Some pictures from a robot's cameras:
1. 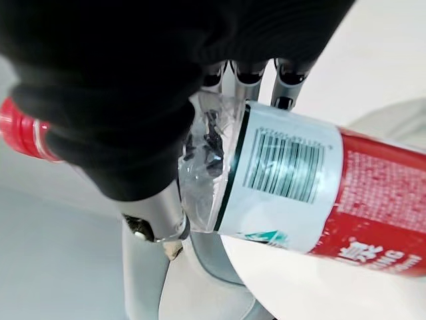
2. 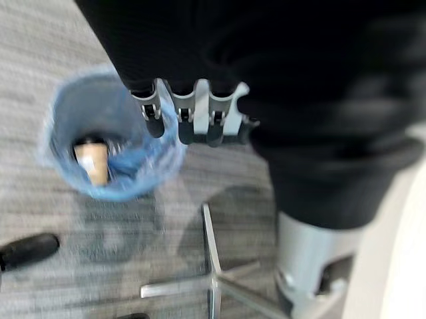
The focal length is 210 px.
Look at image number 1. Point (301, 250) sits 11.2 cm from the camera.
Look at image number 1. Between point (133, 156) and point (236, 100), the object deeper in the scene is point (236, 100).
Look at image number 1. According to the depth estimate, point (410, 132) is 15.3 cm from the camera.
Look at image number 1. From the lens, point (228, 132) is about 9.6 cm away.
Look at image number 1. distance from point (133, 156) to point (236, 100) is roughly 6.5 cm
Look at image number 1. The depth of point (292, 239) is 10.5 cm.
